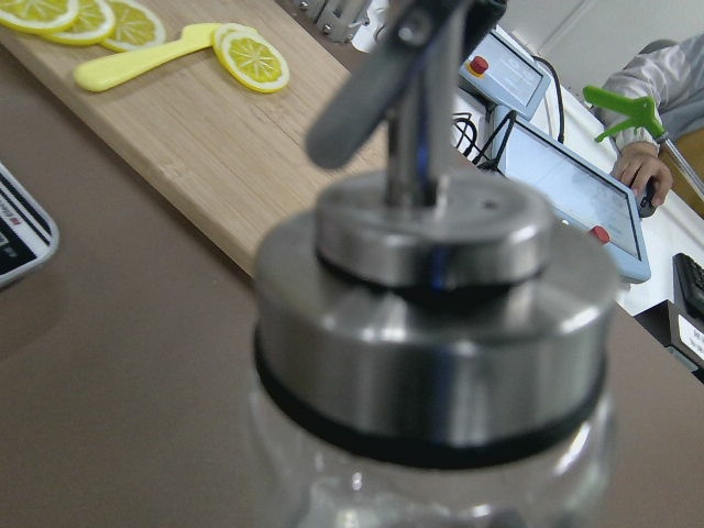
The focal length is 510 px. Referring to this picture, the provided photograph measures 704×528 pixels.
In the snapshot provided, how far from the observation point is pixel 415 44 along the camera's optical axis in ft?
0.444

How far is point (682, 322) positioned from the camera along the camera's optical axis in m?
0.654

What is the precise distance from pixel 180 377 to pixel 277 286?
122 millimetres

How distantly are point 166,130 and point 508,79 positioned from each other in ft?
2.326

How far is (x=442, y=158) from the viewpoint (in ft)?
0.527

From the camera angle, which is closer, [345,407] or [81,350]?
[345,407]

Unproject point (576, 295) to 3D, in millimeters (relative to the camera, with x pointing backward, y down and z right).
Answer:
(-244, 16, 107)

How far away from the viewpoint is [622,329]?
513 millimetres

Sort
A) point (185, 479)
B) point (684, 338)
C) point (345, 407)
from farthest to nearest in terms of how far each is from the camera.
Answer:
point (684, 338) > point (185, 479) > point (345, 407)

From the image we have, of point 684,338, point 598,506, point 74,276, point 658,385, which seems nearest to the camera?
point 74,276

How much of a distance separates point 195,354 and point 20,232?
0.348 feet

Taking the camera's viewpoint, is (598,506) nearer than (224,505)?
No

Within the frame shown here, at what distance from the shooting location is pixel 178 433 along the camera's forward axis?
25.8cm

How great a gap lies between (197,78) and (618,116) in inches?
37.45

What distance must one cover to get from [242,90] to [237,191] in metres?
0.101

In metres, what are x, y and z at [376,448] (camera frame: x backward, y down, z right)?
(-0.172, 0.063, 0.008)

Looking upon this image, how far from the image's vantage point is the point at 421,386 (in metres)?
0.162

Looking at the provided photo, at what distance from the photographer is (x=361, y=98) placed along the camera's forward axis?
141 mm

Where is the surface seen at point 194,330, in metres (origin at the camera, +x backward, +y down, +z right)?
(-0.291, 0.039, -0.091)

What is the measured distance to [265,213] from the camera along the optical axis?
0.341 m

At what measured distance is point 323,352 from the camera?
0.553 feet

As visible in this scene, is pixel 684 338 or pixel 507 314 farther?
pixel 684 338

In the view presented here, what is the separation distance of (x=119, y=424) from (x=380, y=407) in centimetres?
15.0
